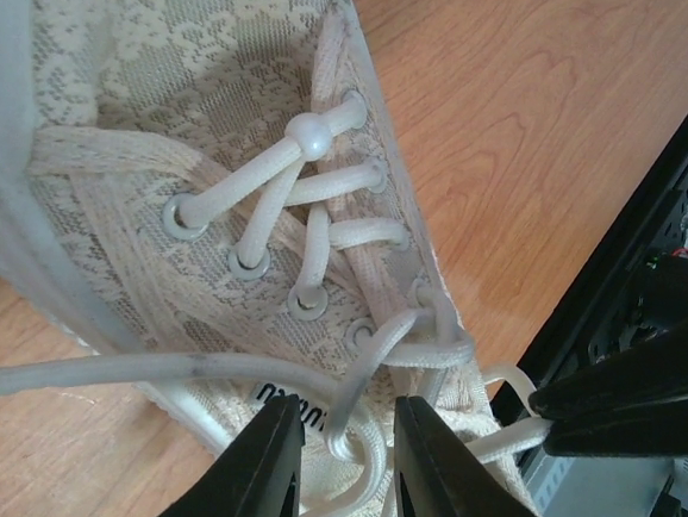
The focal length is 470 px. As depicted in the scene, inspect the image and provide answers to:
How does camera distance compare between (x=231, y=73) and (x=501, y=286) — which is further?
(x=501, y=286)

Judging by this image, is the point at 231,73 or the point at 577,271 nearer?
the point at 231,73

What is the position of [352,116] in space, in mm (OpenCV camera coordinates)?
(2, -32, 104)

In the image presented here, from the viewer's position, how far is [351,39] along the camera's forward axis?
0.348ft

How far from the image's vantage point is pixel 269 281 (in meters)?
0.101

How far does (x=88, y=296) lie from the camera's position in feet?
0.286

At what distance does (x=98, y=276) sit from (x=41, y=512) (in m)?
0.089

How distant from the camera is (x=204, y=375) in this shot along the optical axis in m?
0.095

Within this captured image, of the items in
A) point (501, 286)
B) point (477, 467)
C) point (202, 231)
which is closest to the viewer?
point (477, 467)

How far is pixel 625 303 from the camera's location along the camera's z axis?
375 millimetres

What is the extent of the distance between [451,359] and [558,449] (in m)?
0.028

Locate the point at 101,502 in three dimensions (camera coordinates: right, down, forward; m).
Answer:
(-0.073, 0.074, 0.140)

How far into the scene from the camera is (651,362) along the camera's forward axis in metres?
0.085

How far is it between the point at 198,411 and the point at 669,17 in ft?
1.383

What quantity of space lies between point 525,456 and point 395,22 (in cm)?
30.4

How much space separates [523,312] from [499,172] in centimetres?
9.6

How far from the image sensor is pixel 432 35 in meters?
0.189

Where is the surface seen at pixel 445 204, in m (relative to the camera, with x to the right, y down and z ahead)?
(0.047, -0.025, 0.217)

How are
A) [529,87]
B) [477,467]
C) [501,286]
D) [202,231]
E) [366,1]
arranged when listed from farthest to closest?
[501,286] > [529,87] > [366,1] > [202,231] > [477,467]

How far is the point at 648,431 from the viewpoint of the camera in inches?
3.29

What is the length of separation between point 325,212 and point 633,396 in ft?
0.232

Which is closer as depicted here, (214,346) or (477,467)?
(477,467)

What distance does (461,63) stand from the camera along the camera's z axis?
20.4 centimetres
